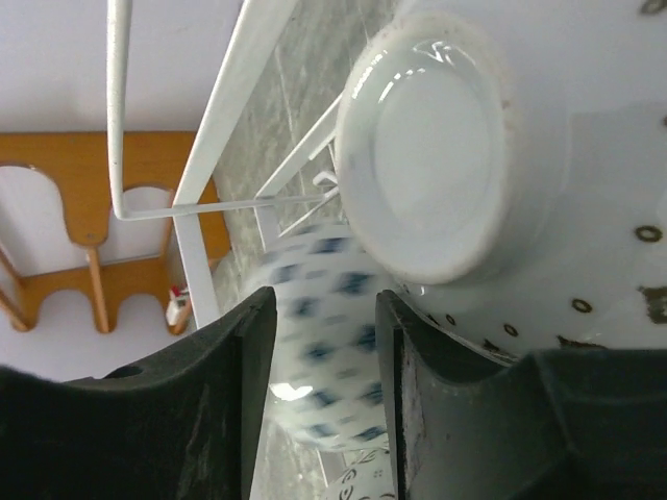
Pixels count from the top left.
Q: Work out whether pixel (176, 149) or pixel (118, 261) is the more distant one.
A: pixel (118, 261)
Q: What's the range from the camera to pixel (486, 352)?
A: approx. 9.1 cm
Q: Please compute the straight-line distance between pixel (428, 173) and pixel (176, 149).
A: approx. 53.4 cm
